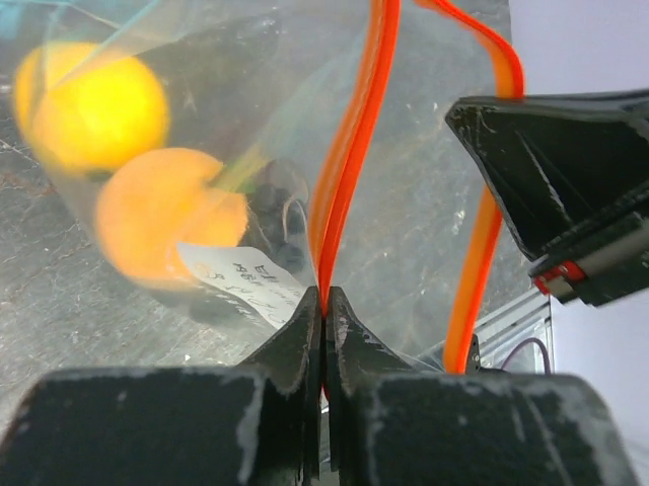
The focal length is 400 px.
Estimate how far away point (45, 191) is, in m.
0.298
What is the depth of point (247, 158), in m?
0.378
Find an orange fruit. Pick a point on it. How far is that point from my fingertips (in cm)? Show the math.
Where the fingertips would meet: pixel (324, 293), depth ≈ 14.9 cm
Orange fruit: pixel (156, 203), depth ≈ 32.4 cm
Ahead = object depth - fingertip depth = 32.4 - 14.9 = 17.5 cm
Right of the fingertips ≈ -14.1 cm
Down from the fingertips ≈ -5.2 cm
Distance = √(ahead² + right² + down²) = √(17.5² + (-14.1)² + (-5.2)²) = 23.1 cm
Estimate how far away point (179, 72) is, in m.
0.342
